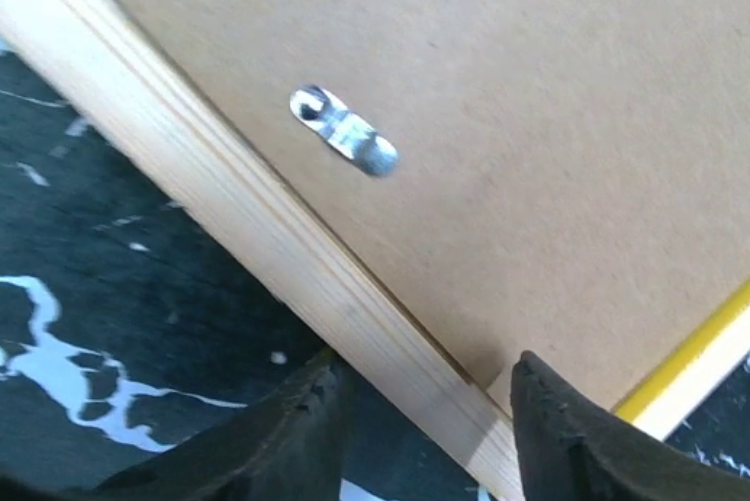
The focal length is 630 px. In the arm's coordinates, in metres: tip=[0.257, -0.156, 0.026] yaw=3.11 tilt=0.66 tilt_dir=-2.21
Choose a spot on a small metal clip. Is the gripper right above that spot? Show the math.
Small metal clip: pixel (319, 108)
Where the gripper would land: (419, 350)
Offset right in the image ≈ -0.021 m
Offset up in the image ≈ 0.057 m
Image right, in the arm's axes = (cos(yaw), sin(yaw)) = (cos(3.11), sin(3.11)) = (-1.000, 0.032)
Image up, in the arm's axes = (-sin(yaw), cos(yaw)) = (-0.032, -1.000)
Move = offset right × image right + offset up × image up = -0.021 × (-1.000, 0.032) + 0.057 × (-0.032, -1.000) = (0.019, -0.058) m
New position = tip + move = (0.257, -0.156) + (0.019, -0.058) = (0.276, -0.214) m
Length of the move = √(0.019² + (-0.058)²) = 0.061 m
Lined up (within 0.02 m)? 0.061 ≥ 0.02, so no
